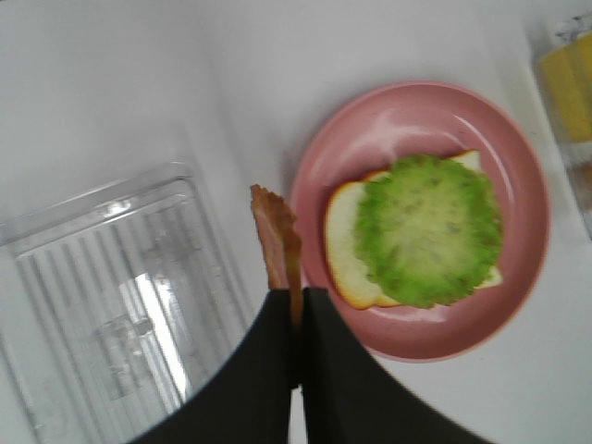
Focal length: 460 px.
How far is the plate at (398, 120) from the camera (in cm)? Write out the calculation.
Physical size ≈ 20.2 cm
Edge pixels: (333, 118), (513, 314)
Apparent size = √((513 − 333)² + (314 − 118)²) = 266 px
Distance from the camera = focal length × physical size ÷ apparent size = 460 × 20.2 ÷ 266 = 34.9 cm
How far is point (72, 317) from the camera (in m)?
0.314
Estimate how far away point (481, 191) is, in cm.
34.5
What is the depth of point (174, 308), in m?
0.328
